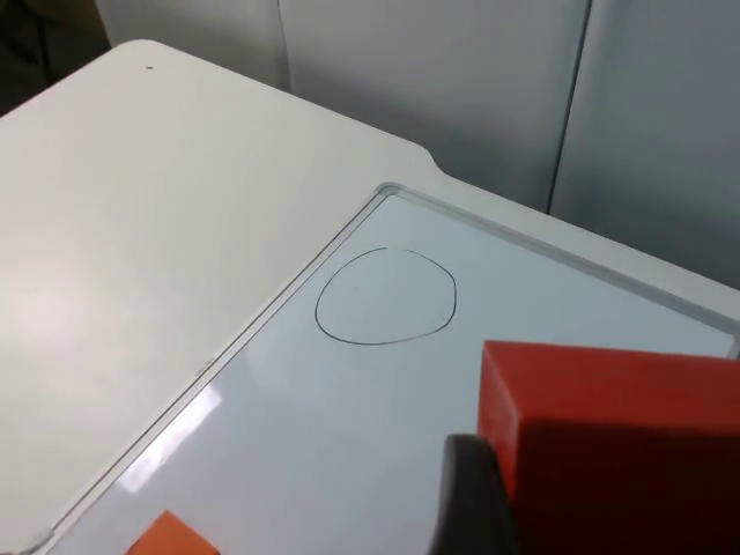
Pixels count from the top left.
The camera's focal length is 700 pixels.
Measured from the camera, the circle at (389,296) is sixty-seven centimetres away.
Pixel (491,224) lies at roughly seventy-three centimetres from the camera.
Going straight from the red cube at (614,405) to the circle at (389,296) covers fifty-seven centimetres.
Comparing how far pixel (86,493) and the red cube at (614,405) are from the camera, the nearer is the red cube at (614,405).
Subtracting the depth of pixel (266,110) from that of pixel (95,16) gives ninety-three centimetres.
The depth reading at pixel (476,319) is sixty-five centimetres.
